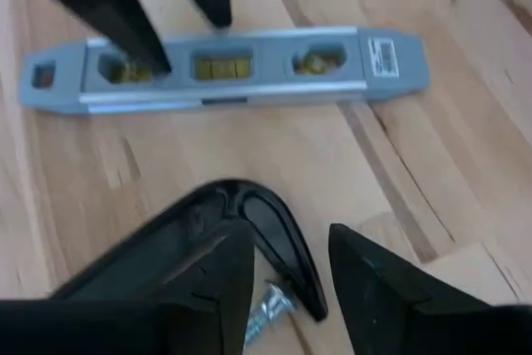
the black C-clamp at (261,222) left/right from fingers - Left by 11mm.
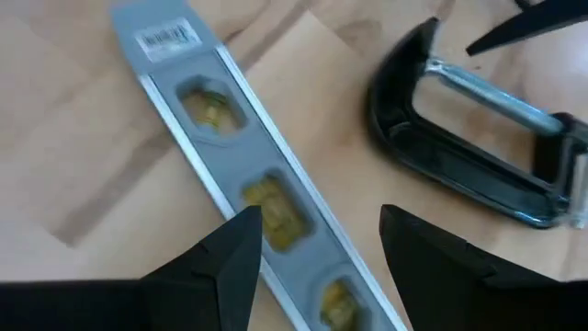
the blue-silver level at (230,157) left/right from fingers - Left by 38mm.
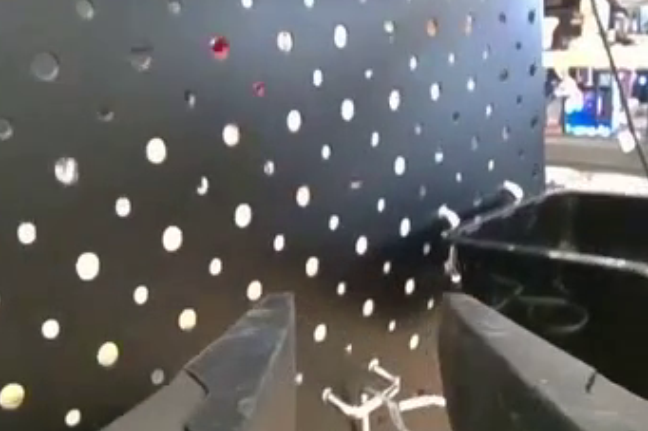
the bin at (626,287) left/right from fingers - Right by 85mm.
